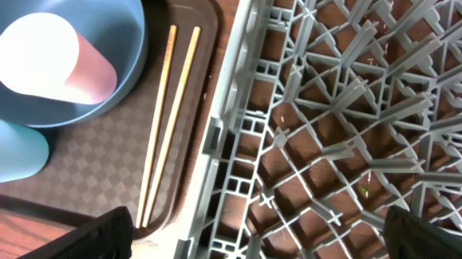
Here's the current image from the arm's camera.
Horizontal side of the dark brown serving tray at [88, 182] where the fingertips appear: right
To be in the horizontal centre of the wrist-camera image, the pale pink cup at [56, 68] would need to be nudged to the right.
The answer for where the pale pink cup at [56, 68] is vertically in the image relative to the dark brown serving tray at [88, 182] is up.
